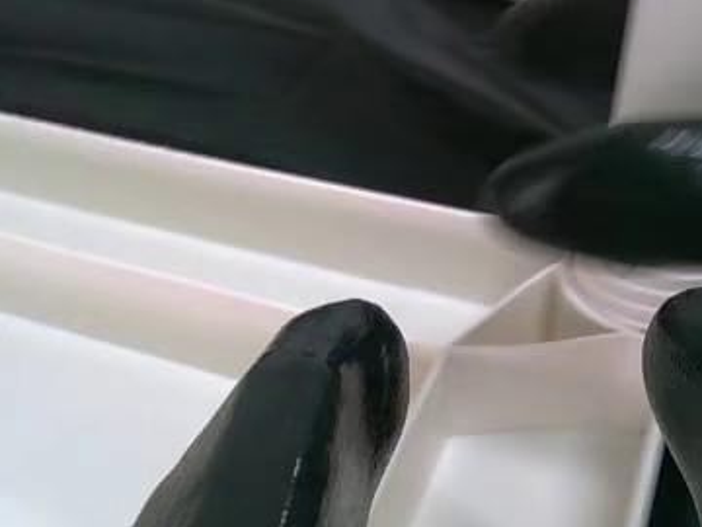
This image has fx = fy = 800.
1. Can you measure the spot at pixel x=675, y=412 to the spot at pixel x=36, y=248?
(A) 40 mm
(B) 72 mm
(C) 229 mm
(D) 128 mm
C
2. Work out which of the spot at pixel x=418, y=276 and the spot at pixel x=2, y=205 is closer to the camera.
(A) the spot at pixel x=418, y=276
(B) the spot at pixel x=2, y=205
A
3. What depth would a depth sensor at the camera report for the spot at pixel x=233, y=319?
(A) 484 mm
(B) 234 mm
B
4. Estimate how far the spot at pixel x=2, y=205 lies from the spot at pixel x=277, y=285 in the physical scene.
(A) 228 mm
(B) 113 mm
B
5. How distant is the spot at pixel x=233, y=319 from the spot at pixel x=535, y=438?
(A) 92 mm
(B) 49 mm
A
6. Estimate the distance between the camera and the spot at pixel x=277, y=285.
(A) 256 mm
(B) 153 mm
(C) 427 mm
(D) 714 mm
A
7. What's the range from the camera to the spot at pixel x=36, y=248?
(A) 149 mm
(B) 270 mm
B
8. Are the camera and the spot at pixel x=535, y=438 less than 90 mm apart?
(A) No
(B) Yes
A
